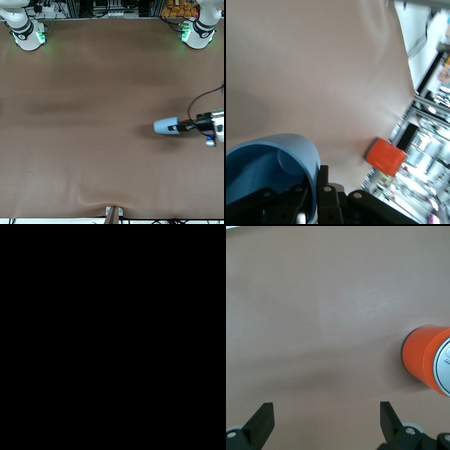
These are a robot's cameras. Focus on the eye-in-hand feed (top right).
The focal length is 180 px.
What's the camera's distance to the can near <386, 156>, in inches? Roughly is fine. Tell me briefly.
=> The camera is 42 inches from the can near <386, 156>.
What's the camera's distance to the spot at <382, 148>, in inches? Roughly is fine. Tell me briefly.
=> The camera is 43 inches from the spot at <382, 148>.
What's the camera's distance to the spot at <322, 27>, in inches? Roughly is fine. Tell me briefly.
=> The camera is 13 inches from the spot at <322, 27>.
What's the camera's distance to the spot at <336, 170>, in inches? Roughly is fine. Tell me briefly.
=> The camera is 32 inches from the spot at <336, 170>.
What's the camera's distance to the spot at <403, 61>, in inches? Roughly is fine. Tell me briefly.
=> The camera is 34 inches from the spot at <403, 61>.
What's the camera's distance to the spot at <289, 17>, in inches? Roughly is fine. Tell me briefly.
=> The camera is 11 inches from the spot at <289, 17>.
